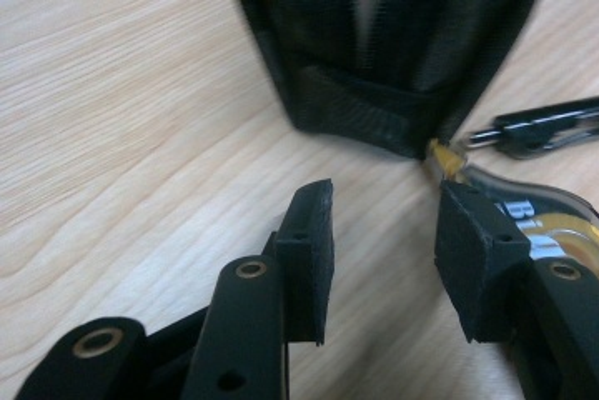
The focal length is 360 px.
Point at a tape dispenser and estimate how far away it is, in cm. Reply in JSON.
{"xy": [583, 250], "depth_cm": 8.4}
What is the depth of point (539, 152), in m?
0.121
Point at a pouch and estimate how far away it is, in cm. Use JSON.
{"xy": [381, 74], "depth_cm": 9.4}
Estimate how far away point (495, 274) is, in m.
0.068
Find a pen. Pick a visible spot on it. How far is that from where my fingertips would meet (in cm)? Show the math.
Where the fingertips would meet: pixel (383, 224), depth ≈ 11.4 cm
Pen: pixel (574, 120), depth ≈ 11.9 cm
Forward = object depth - fingertip depth = 11.9 - 11.4 = 0.5 cm
Right of the fingertips ≈ 6.4 cm
Down from the fingertips ≈ -3.4 cm
Straight-line distance = sqrt(forward^2 + right^2 + down^2) = sqrt(0.5^2 + 6.4^2 + (-3.4)^2) = 7.3 cm
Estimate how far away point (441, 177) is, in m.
0.106
